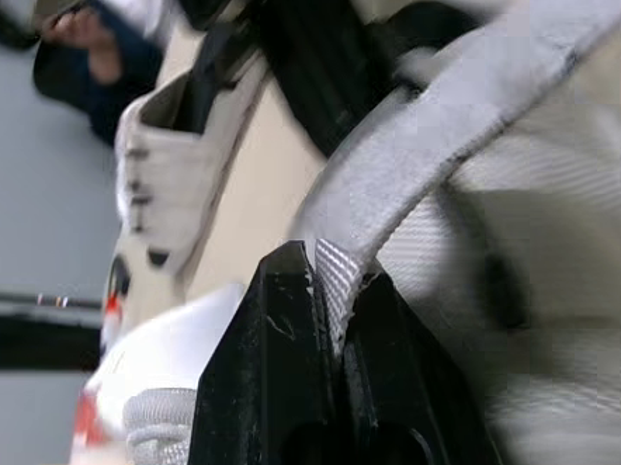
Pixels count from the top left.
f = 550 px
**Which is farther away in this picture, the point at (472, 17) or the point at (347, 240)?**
point at (472, 17)

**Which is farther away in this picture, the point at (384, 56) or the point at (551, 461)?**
point at (384, 56)

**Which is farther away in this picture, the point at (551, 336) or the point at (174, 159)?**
point at (174, 159)

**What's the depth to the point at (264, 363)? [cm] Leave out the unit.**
6.3

